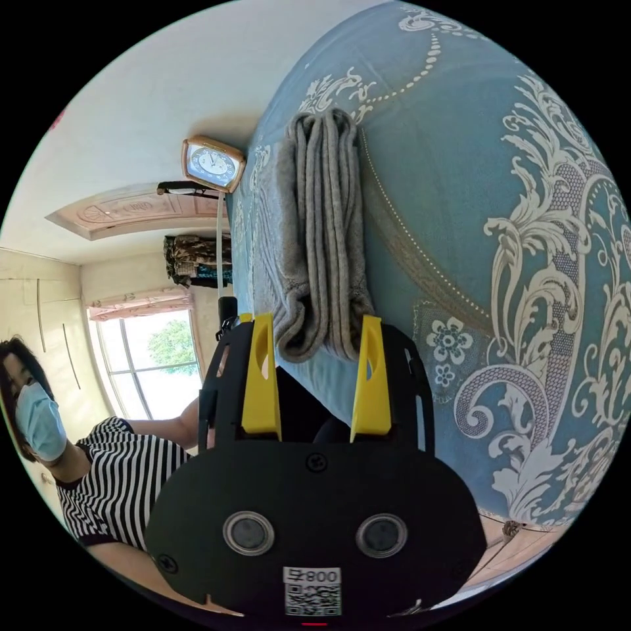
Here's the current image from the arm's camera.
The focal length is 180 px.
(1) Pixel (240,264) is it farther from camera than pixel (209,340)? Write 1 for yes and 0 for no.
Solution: 0
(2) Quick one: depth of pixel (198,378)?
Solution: Approximately 311 cm.
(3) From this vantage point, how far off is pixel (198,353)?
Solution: Approximately 290 cm.
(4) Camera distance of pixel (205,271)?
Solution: Approximately 219 cm.
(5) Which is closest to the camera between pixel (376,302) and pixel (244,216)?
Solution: Pixel (376,302).
